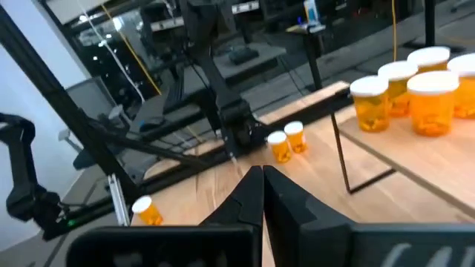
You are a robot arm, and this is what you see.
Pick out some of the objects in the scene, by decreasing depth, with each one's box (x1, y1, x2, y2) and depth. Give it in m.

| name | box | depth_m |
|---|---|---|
| computer monitor | [66, 76, 117, 119] | 2.663 |
| office chair | [58, 76, 154, 179] | 2.654 |
| orange pill bottle | [267, 131, 291, 163] | 0.570 |
| orange pill bottle | [378, 61, 418, 117] | 0.310 |
| orange pill bottle | [407, 46, 451, 73] | 0.308 |
| orange pill bottle | [350, 76, 390, 132] | 0.301 |
| orange pill bottle | [407, 71, 459, 136] | 0.254 |

